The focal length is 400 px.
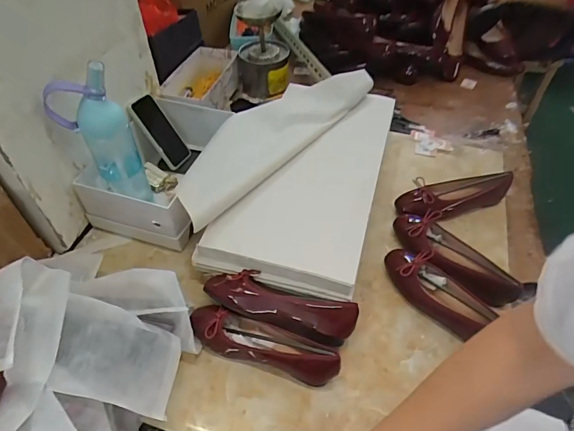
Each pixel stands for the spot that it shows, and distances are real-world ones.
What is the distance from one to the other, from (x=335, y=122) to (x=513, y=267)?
45.0cm

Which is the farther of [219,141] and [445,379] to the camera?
[219,141]

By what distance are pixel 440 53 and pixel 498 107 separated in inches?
9.20

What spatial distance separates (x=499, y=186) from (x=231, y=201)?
0.557 metres

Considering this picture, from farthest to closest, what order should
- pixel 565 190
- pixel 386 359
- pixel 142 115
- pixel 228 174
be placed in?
pixel 565 190
pixel 142 115
pixel 228 174
pixel 386 359

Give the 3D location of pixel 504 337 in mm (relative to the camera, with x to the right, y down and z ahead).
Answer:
(199, 112, 366)

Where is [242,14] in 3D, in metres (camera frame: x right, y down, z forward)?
(-0.103, -0.468, 0.934)

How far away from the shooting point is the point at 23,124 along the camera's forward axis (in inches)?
23.27

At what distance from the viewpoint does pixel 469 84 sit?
1170mm

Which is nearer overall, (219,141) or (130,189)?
(219,141)

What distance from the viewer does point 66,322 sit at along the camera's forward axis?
0.528 metres

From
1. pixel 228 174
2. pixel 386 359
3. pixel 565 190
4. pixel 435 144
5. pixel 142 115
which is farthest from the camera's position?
pixel 565 190

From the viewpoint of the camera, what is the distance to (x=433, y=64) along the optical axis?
1136 mm

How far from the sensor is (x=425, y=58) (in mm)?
1118

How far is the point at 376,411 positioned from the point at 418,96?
85.6 cm

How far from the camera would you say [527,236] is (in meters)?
0.798

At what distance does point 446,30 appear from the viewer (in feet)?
3.666

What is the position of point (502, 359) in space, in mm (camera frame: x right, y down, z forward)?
(196, 131, 365)

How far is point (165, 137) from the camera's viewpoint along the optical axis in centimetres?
87.7

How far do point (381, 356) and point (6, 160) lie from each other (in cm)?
64.2

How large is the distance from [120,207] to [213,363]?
12.68 inches

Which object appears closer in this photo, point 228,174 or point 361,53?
point 228,174

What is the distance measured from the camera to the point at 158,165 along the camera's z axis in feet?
2.919
